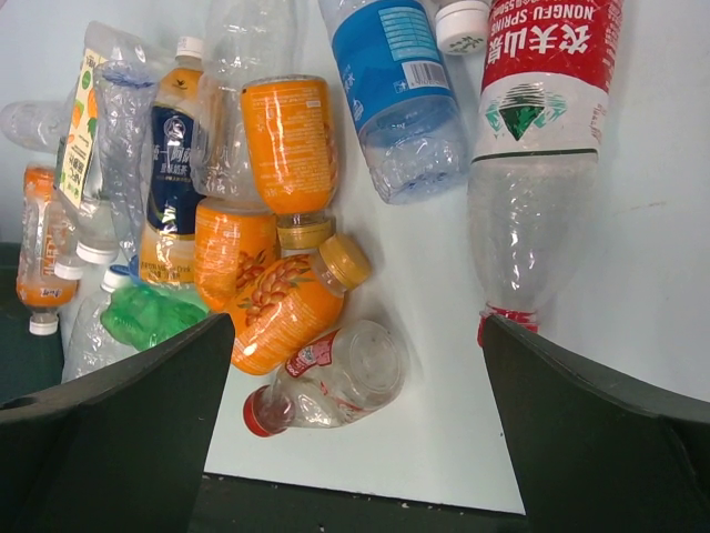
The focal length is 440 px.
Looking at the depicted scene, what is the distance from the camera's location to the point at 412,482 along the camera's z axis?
317 millimetres

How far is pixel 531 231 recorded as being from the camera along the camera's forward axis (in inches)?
8.43

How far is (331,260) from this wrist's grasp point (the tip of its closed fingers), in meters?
0.150

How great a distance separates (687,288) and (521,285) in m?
0.085

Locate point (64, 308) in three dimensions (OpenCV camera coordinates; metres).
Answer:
(-0.412, 0.054, 0.599)

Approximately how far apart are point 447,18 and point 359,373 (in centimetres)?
21.2

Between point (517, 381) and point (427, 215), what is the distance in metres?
0.195

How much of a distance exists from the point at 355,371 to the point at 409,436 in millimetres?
85

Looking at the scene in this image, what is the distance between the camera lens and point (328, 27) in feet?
0.895

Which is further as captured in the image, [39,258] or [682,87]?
[39,258]

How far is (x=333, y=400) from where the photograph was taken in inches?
11.73

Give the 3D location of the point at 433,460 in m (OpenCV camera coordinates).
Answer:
(0.052, 0.135, 0.307)

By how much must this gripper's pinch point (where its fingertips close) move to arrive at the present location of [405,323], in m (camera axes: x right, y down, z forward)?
(0.034, 0.022, 0.164)

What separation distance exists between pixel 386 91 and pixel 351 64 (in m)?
0.032

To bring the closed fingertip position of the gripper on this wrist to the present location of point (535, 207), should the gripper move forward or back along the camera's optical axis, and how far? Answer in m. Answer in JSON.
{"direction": "forward", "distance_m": 0.060}

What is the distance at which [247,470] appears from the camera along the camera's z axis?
415 millimetres

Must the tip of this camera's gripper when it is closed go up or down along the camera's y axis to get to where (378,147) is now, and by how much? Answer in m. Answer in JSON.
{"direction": "up", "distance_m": 0.088}

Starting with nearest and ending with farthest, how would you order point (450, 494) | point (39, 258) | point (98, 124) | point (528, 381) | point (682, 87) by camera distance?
1. point (528, 381)
2. point (682, 87)
3. point (450, 494)
4. point (98, 124)
5. point (39, 258)

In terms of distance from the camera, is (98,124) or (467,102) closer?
(467,102)

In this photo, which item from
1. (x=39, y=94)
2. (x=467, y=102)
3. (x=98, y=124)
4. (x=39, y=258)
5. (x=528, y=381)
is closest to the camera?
(x=528, y=381)

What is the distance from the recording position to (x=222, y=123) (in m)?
0.327

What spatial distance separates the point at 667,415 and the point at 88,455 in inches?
3.56

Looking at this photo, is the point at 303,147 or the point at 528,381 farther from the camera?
the point at 303,147

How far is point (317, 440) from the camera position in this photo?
0.364m

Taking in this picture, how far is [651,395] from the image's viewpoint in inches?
3.00

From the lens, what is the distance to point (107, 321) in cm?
43.9

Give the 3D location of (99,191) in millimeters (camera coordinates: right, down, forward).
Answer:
(-245, -73, 404)
